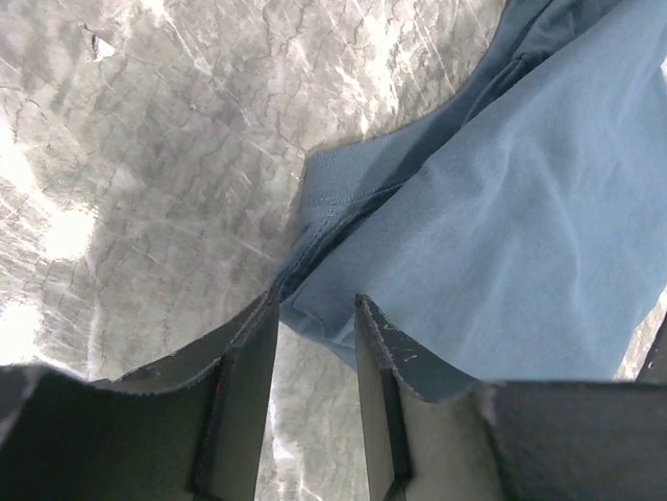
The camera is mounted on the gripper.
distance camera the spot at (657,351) 33.4cm
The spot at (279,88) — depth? 17.4cm
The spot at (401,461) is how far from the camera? 6.0cm
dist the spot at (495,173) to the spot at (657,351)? 27.0cm
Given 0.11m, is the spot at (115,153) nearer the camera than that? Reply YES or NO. NO
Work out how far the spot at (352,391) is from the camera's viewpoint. 20.9cm
